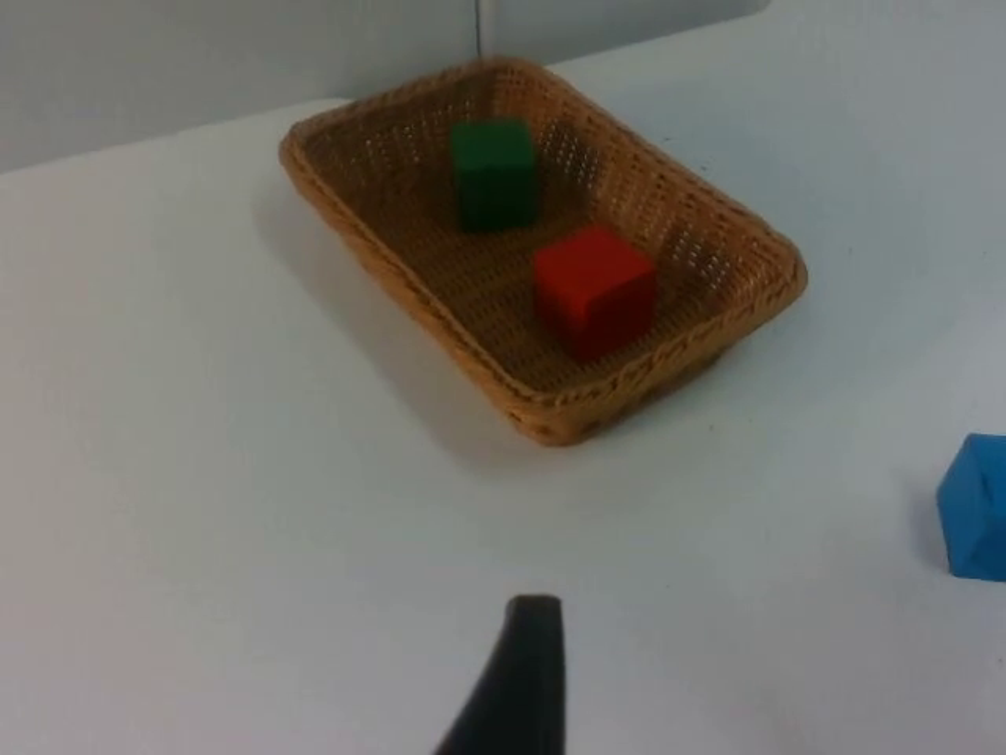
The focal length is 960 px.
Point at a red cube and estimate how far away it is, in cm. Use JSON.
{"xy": [594, 283], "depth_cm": 51.3}
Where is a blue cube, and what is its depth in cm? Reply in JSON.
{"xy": [972, 488], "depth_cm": 45.1}
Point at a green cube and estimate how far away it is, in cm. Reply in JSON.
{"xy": [491, 150], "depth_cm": 59.3}
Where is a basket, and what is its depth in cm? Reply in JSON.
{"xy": [368, 161], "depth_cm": 63.1}
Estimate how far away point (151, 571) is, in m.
0.47
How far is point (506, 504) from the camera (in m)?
0.49
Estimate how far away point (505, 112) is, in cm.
66.7
